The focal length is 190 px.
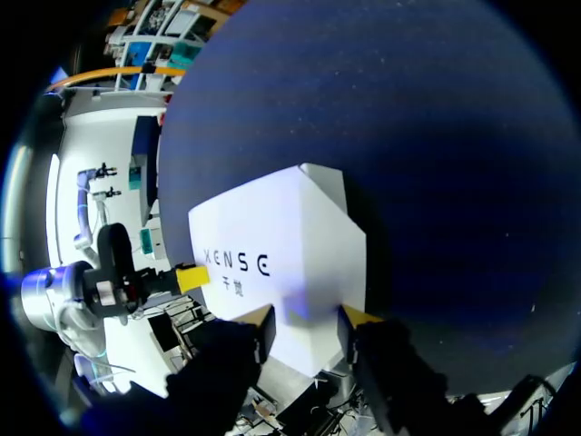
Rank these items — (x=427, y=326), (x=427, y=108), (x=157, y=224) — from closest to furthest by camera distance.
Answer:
(x=427, y=108) → (x=427, y=326) → (x=157, y=224)

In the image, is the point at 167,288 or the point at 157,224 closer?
the point at 167,288

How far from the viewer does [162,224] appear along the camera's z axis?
55.0cm

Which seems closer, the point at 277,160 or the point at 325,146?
the point at 325,146

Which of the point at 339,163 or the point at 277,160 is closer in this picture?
the point at 339,163

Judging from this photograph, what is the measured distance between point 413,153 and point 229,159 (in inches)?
8.04

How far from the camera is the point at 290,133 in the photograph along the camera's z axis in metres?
0.150

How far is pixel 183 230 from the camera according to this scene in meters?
0.370

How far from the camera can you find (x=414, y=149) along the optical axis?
0.095 meters

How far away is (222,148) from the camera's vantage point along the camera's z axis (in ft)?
0.723

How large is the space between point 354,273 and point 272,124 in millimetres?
151

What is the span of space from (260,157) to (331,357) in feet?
0.625

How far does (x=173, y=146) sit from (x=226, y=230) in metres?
0.436

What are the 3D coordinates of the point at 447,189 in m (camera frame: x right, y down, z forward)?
(0.084, -0.026, 0.087)

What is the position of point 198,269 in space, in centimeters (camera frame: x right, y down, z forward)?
(-12.0, 4.1, 19.0)

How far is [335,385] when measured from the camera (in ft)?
2.503

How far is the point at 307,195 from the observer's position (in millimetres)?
102

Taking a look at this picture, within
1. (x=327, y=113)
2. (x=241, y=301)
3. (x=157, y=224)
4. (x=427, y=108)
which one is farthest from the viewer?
(x=157, y=224)

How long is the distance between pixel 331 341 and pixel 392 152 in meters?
0.134

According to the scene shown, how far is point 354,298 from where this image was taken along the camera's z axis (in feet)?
0.391

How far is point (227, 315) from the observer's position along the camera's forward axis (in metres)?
0.186

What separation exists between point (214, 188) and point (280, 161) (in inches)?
5.36

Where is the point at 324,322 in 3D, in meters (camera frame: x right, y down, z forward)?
(0.013, 0.058, 0.113)
